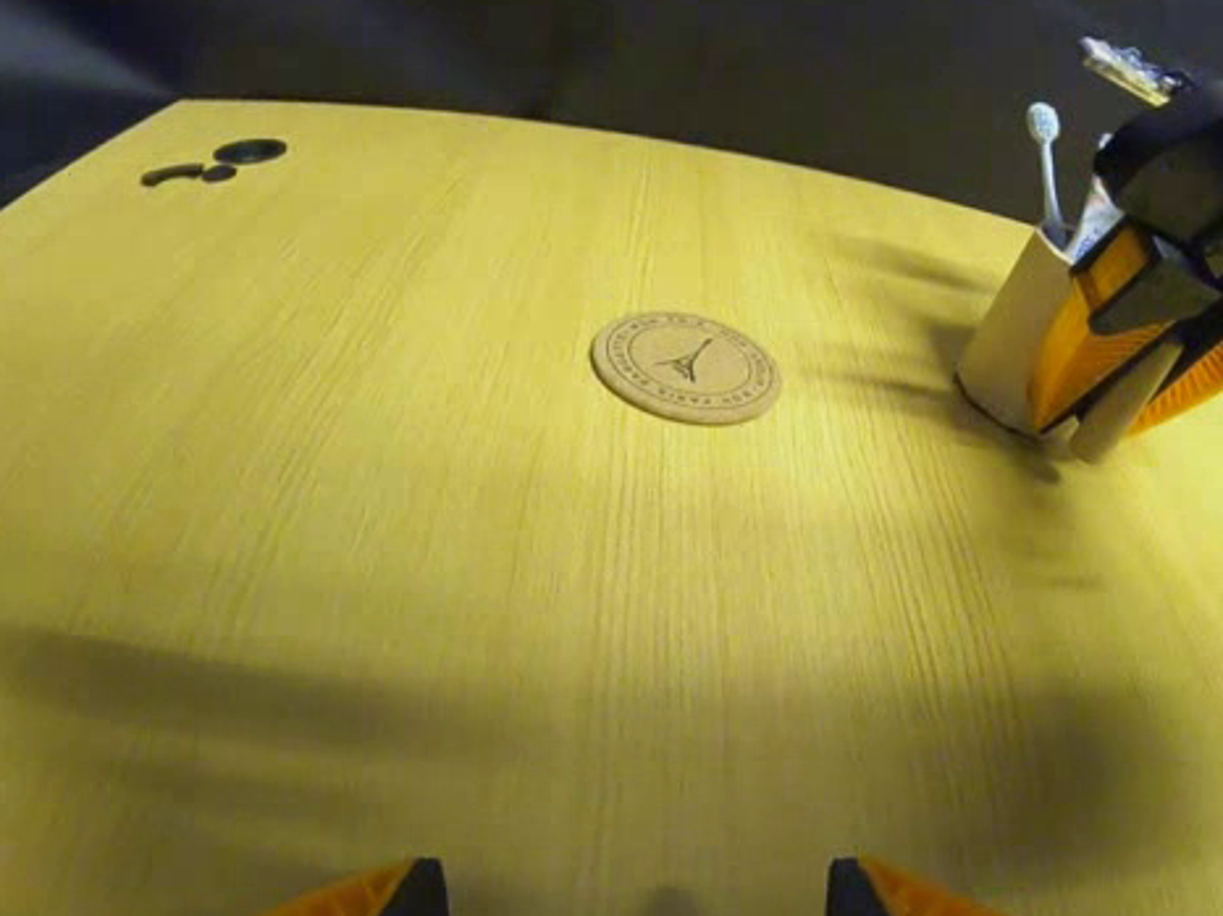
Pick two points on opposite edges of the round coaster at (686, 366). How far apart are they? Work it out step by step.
True span ≈ 9.0 cm
Opposite edges: (591, 345), (777, 391)
Span in the image = √((777 - 591)² + (391 - 345)²) = 192 px
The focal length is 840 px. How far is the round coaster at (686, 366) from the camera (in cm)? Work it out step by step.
Distance from the camera = focal length × true span / span in the image = 840 × 9.0 / 192 = 39.4 cm
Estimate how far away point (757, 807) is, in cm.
22.7
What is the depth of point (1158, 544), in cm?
36.1
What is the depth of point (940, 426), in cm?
39.3
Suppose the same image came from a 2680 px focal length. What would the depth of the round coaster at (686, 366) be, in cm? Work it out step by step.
Distance from the camera = focal length × true span / span in the image = 2680 × 9.0 / 192 = 125.6 cm
